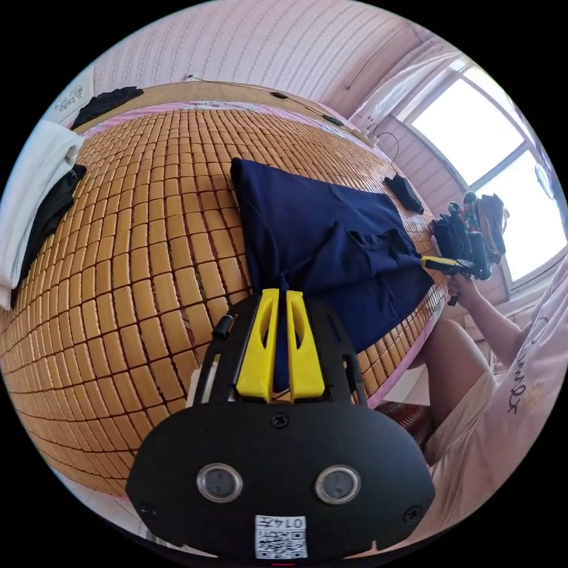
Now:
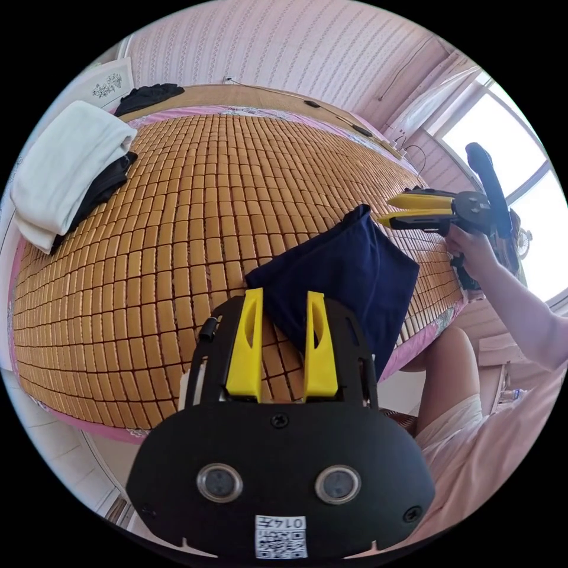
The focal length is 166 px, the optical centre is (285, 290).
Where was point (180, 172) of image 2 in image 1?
[134, 180]
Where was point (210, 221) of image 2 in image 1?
[177, 244]
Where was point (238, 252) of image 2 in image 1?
[221, 284]
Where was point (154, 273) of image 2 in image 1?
[117, 329]
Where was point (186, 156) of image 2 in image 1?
[141, 160]
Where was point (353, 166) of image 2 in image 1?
[332, 157]
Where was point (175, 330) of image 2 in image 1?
[163, 402]
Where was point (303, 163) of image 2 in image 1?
[280, 156]
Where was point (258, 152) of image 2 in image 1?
[228, 147]
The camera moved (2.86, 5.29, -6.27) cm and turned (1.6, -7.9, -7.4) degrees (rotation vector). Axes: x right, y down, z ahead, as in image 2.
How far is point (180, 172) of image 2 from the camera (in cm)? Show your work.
Same point in image 1: (134, 180)
Lens distortion: too large to triangulate
Estimated depth ≈ 28.8 cm
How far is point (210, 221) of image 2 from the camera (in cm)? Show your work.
Same point in image 1: (177, 244)
Lens distortion: too large to triangulate
Estimated depth ≈ 27.1 cm
